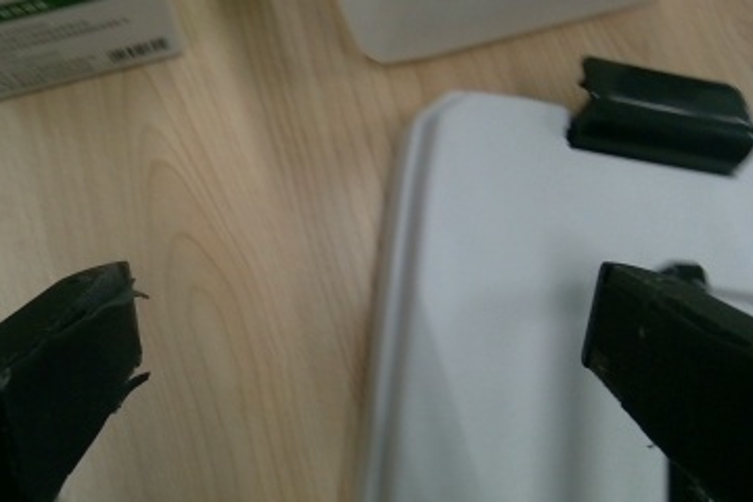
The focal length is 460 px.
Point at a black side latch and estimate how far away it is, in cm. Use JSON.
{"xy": [657, 118], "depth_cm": 16.1}
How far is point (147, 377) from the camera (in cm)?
16.2
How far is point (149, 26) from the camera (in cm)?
16.4
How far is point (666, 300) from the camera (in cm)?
7.0
